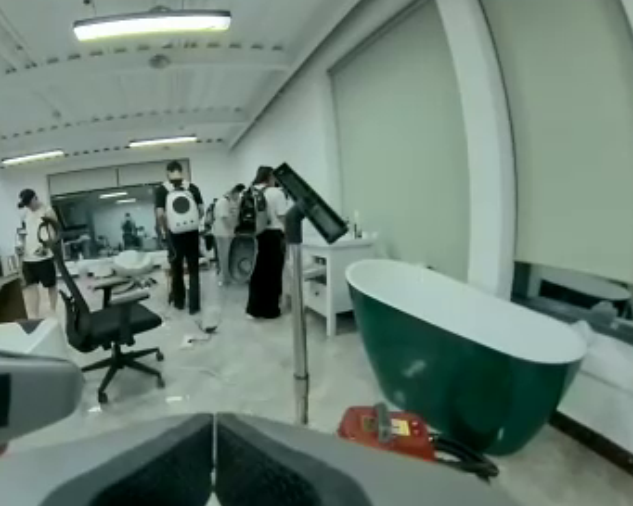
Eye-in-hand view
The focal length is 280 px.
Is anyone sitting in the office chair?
No, the office chair is empty.
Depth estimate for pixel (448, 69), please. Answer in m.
1.83 m
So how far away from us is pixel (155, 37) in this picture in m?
2.05 m
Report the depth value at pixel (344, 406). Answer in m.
1.44 m
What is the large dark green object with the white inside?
It is a freestanding bathtub.
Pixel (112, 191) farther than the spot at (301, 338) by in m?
3.12 m
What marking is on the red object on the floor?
It has a yellow label on it.
